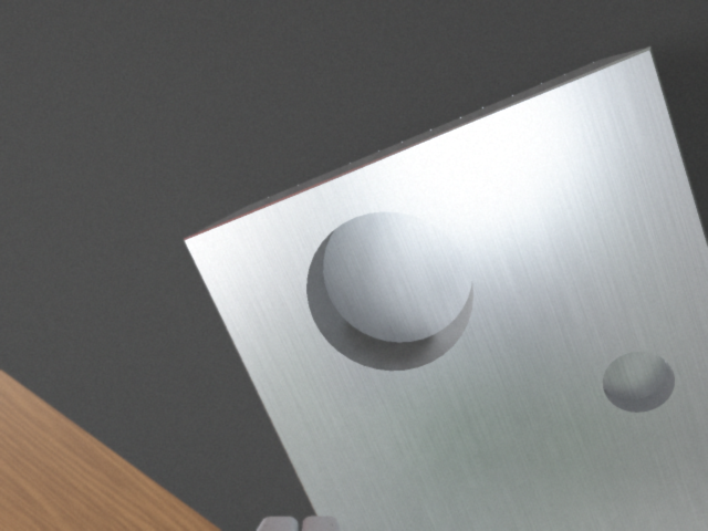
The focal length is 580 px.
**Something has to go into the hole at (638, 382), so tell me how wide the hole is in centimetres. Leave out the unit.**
1.4

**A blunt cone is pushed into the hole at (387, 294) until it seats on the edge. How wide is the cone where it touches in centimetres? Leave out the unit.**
3.6

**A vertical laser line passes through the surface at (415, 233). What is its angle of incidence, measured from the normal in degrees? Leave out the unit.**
0

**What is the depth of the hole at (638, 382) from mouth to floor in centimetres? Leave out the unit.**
0.5

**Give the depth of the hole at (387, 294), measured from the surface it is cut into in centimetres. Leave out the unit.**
1.6

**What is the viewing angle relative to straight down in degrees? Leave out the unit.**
19

